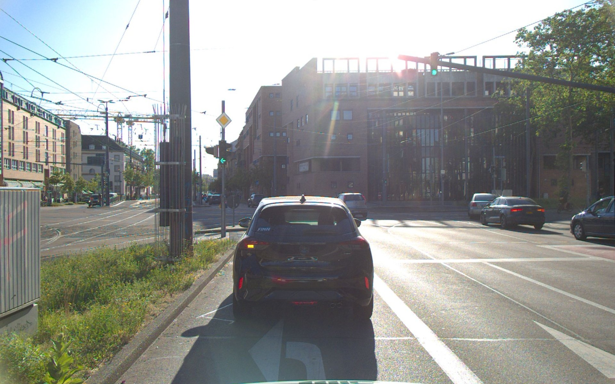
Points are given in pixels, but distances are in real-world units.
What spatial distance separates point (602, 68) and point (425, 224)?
2583 centimetres

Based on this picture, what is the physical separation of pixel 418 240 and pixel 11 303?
13785mm

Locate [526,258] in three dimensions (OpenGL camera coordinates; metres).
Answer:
(5.07, -1.56, -12.27)

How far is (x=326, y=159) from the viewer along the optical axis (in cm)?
7922

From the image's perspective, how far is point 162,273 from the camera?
8644 mm

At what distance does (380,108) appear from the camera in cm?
7478

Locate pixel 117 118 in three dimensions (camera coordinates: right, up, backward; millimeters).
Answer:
(-10581, 3652, -28030)

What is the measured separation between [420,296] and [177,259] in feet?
16.1

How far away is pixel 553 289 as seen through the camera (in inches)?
328

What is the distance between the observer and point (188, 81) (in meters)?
10.8

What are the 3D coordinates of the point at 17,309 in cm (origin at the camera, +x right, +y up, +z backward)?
(-264, -104, -464)

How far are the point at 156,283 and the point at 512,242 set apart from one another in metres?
12.0

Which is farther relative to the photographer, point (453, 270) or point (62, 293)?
point (453, 270)

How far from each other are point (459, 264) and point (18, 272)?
8.79 m

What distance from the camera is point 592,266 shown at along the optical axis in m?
10.9

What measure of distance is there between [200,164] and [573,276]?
71.1 meters

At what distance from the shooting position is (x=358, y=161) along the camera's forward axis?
76.4 meters

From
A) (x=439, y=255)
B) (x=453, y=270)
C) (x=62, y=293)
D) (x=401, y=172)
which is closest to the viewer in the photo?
(x=62, y=293)

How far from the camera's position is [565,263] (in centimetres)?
1132

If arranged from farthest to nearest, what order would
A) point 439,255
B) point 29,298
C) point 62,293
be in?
1. point 439,255
2. point 62,293
3. point 29,298

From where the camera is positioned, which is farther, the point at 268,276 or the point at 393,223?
the point at 393,223

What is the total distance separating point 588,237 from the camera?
17605mm

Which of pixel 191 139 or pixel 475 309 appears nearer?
pixel 475 309
